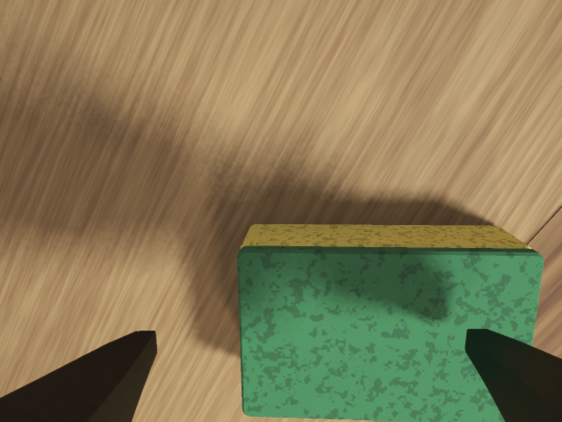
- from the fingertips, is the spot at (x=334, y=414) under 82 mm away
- Yes.
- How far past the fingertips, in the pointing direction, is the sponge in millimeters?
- 14 mm.
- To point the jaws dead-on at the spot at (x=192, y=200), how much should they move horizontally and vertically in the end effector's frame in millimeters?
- 48 mm left and 33 mm up.
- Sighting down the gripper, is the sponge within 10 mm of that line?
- No.
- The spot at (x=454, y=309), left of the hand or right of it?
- Right, no doubt.
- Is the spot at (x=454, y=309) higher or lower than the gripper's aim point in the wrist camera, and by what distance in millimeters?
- Jog 5 mm up.
